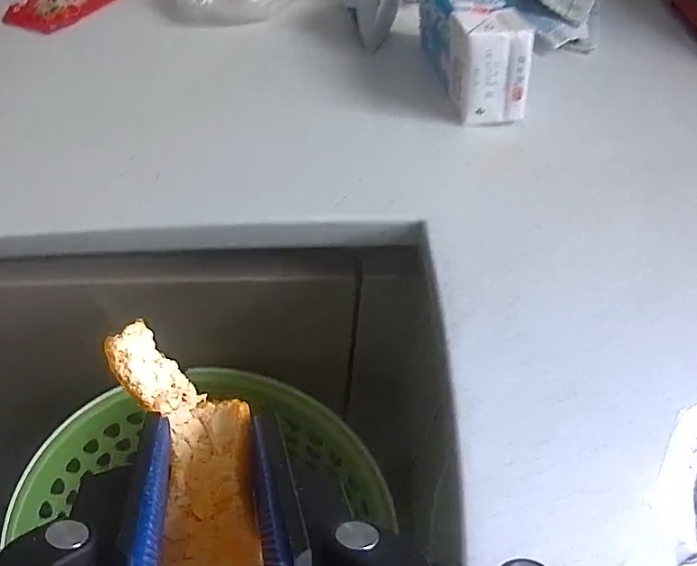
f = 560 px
(1) How far back from the lens is the spot at pixel column 164, row 183?
Solution: By my estimate, the spot at pixel column 164, row 183 is 288 mm from the camera.
(2) I need to know which of the spot at pixel column 262, row 214 and the spot at pixel column 383, row 114 is farther from the camera.
Solution: In terms of distance to the camera, between the spot at pixel column 262, row 214 and the spot at pixel column 383, row 114 the larger belongs to the spot at pixel column 383, row 114.
(3) Compared to the spot at pixel column 33, row 152, how much farther from the lens is the spot at pixel column 350, row 361?
Solution: The depth of the spot at pixel column 350, row 361 exceeds that of the spot at pixel column 33, row 152 by 94 mm.
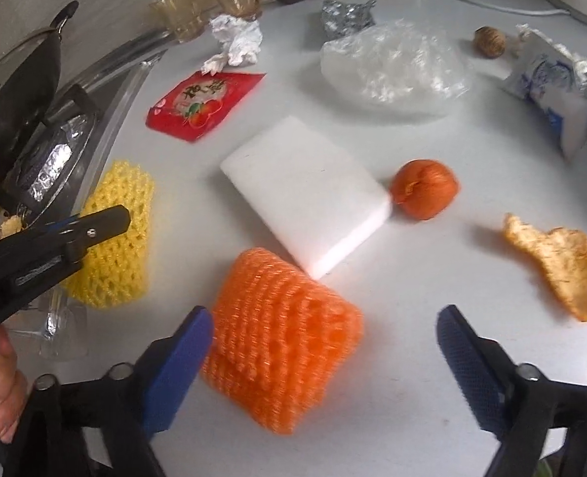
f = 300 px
(4) How far back from the lens is the spot at pixel column 239, row 158?
Solution: By my estimate, the spot at pixel column 239, row 158 is 191 mm from the camera.
(5) I need to know which of the spot at pixel column 349, row 50 and the spot at pixel column 208, row 120 is farther from the camera.
Solution: In terms of distance to the camera, between the spot at pixel column 349, row 50 and the spot at pixel column 208, row 120 the larger belongs to the spot at pixel column 208, row 120.
(6) Compared to the spot at pixel column 332, row 458, how much farther from the lens is the spot at pixel column 389, row 67?
Solution: The depth of the spot at pixel column 389, row 67 exceeds that of the spot at pixel column 332, row 458 by 64 mm.
